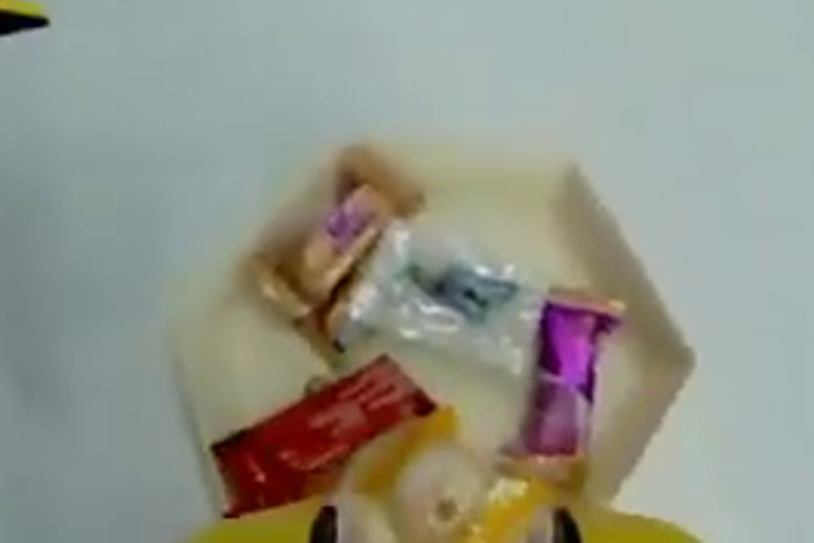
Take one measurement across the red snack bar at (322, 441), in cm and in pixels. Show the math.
Physical span ≈ 3.3 cm
Endpoints: (299, 398), (340, 474)
Span in pixels = √((340 - 299)² + (474 - 398)²) = 86 px
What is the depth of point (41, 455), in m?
0.263
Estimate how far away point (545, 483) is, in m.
0.250
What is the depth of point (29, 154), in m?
0.356
